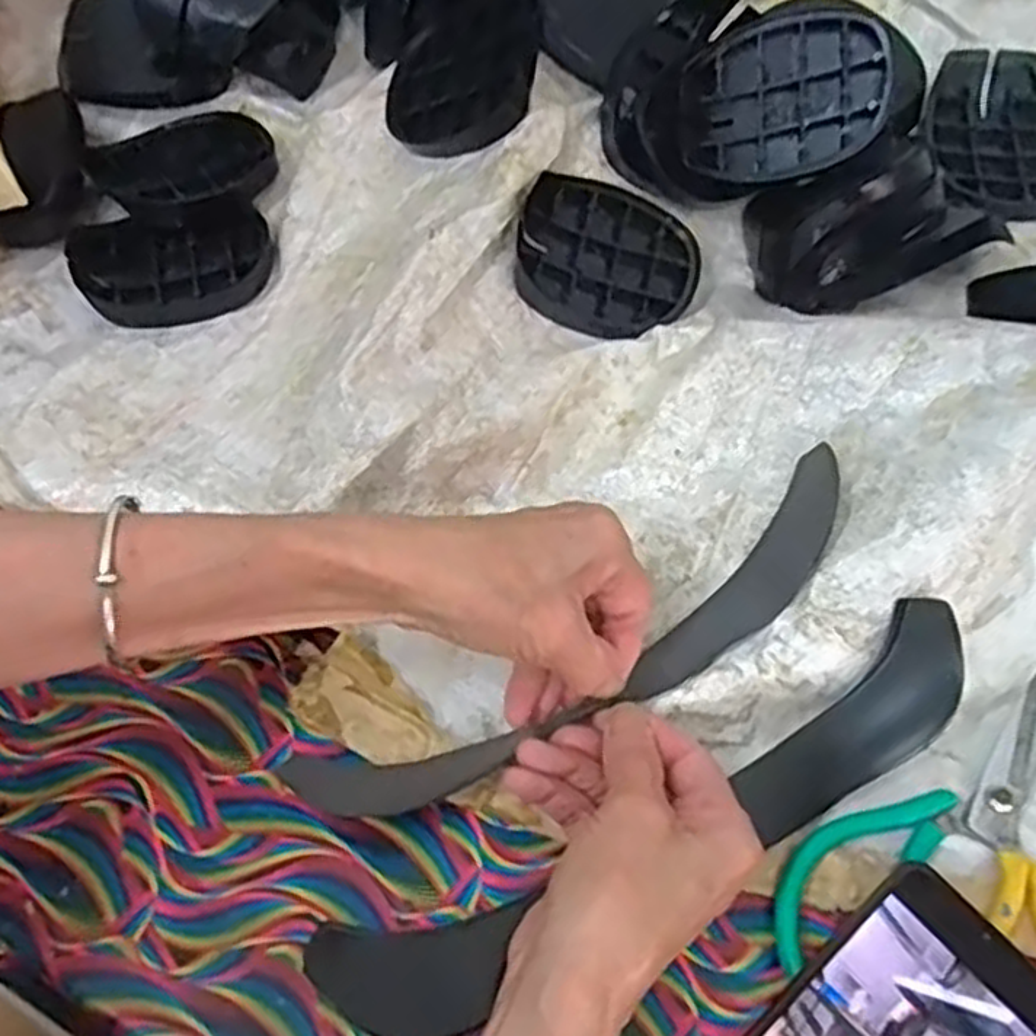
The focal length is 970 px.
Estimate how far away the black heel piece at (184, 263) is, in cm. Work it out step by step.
Edges: (75, 286), (277, 246)
Physical size ~ 12.3 cm
Apparent size = sqrt((277 - 75)**2 + (286 - 246)**2) = 206 px
Depth = focal length * physical size / apparent size = 970 * 12.3 / 206 = 57.9 cm
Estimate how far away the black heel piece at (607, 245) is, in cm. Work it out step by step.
Edges: (514, 260), (702, 261)
Physical size ~ 10.7 cm
Apparent size = sqrt((702 - 514)**2 + (261 - 260)**2) = 188 px
Depth = focal length * physical size / apparent size = 970 * 10.7 / 188 = 55.2 cm
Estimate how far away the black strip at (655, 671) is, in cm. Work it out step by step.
Edges: (310, 806), (840, 490)
Physical size ~ 27.5 cm
Apparent size = sqrt((840 - 310)**2 + (806 - 490)**2) = 617 px
Depth = focal length * physical size / apparent size = 970 * 27.5 / 617 = 43.2 cm
